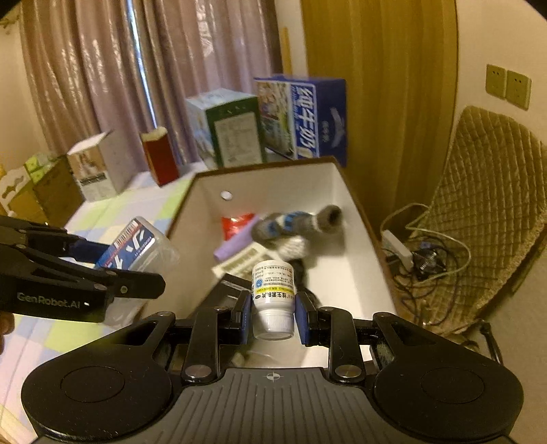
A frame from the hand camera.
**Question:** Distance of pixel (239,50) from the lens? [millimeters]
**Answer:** ~1145 mm

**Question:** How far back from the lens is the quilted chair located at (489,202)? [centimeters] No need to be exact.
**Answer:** ~48 cm

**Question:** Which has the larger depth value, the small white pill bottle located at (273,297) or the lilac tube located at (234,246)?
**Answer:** the lilac tube

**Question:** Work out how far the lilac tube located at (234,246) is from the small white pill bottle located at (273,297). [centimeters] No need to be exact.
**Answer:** ~29 cm

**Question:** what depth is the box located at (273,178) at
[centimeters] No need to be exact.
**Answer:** ~43 cm

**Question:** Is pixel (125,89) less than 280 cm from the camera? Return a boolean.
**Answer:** true

